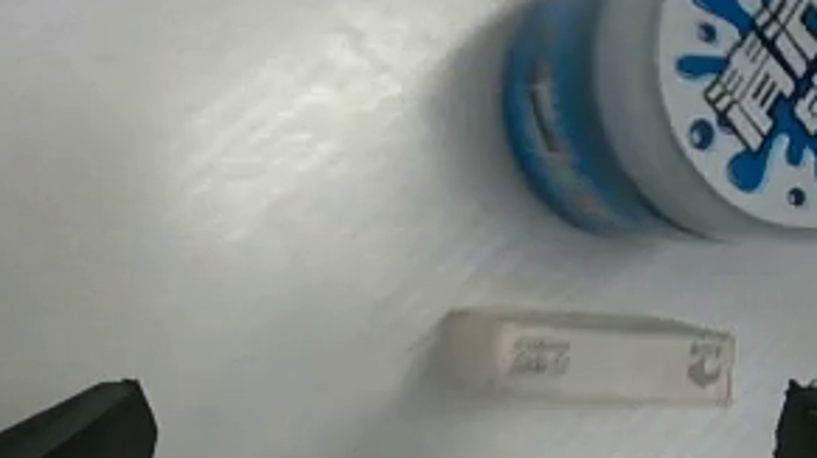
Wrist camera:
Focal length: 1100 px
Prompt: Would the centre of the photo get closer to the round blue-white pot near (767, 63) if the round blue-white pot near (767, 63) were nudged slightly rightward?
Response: no

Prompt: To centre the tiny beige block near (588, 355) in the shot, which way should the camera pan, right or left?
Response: right

